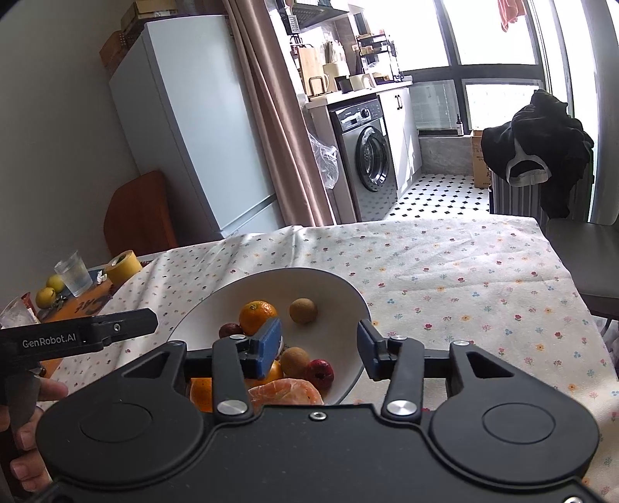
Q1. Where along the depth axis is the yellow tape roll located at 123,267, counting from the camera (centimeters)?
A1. It's roughly 48.3 cm from the lens.

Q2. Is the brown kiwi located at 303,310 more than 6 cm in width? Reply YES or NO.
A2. NO

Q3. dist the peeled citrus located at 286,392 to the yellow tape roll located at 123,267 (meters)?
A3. It's about 0.478 m.

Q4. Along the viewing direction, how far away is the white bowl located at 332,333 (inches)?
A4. Close to 10.0 in.

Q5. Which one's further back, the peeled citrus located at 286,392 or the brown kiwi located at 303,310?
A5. It's the brown kiwi.

